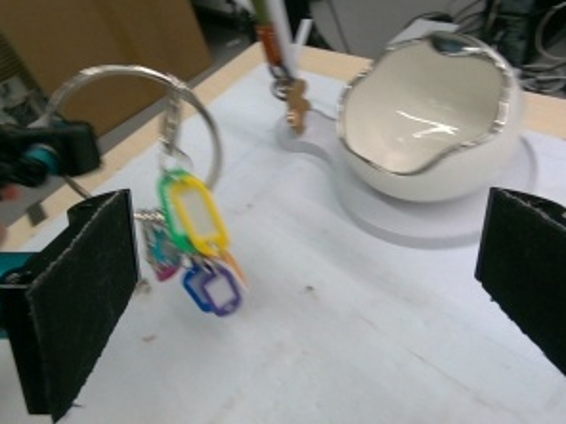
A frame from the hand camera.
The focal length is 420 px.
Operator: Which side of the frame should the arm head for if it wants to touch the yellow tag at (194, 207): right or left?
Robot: left
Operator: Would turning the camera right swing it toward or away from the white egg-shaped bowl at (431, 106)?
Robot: toward
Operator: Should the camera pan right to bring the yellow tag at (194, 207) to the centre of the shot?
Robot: no
